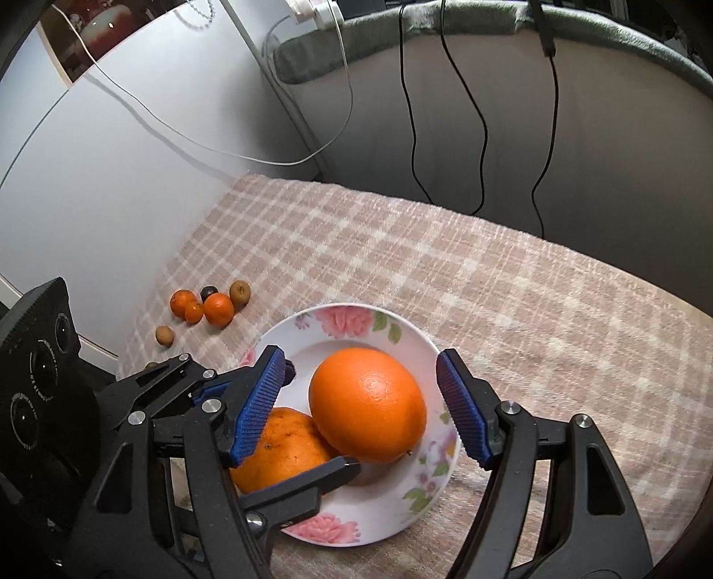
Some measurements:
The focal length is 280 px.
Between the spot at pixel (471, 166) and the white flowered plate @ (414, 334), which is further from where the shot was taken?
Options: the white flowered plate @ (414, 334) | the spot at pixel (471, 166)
the spot at pixel (471, 166)
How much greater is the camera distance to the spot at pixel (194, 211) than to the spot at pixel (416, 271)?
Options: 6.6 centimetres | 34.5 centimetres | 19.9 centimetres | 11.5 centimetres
19.9 centimetres
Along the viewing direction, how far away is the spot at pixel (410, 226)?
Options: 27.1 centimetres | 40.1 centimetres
27.1 centimetres
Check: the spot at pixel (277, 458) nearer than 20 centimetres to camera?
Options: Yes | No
Yes
